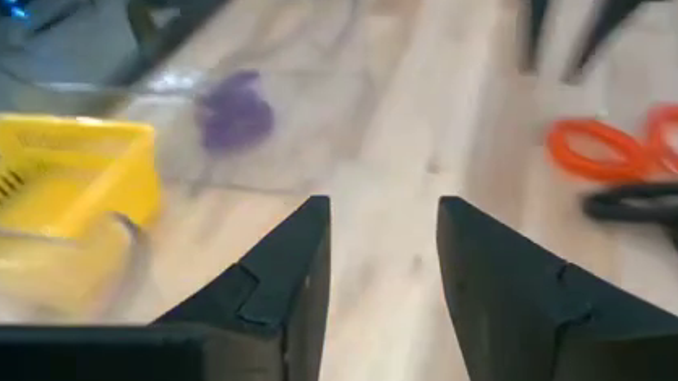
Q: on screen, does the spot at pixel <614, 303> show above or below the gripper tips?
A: In the photo, the spot at pixel <614, 303> is below the gripper tips.
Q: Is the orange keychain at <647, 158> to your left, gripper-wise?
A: no
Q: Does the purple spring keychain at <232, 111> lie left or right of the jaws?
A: The purple spring keychain at <232, 111>? left.
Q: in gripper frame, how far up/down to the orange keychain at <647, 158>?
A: You'd move 2.5 inches down.
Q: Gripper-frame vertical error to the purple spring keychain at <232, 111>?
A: Go 2.8 inches down.
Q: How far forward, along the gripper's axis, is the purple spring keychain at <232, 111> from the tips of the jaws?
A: 11.8 inches more.
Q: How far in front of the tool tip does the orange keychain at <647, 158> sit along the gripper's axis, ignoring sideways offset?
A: Around 7.3 inches to go.
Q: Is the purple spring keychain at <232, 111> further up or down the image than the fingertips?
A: In the image, the purple spring keychain at <232, 111> appears further up.
